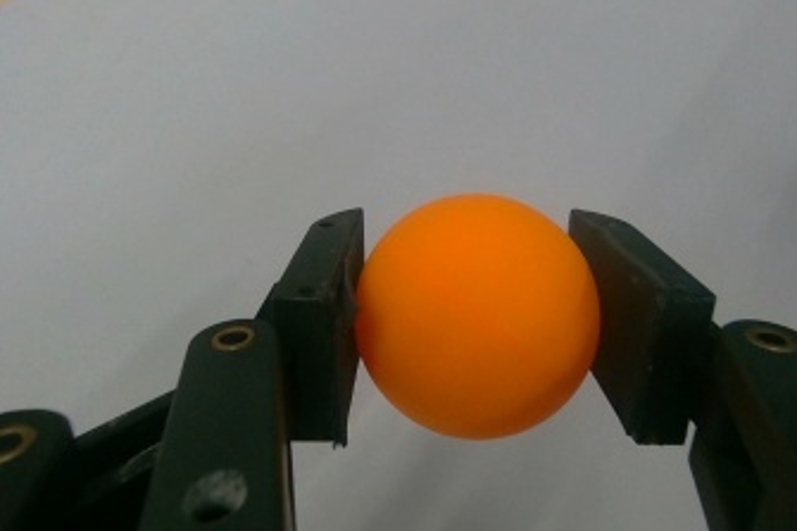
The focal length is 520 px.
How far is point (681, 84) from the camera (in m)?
0.233
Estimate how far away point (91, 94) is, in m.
0.214
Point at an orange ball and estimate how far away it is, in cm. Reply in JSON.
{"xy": [479, 322], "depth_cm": 8.1}
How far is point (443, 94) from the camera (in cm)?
22.3
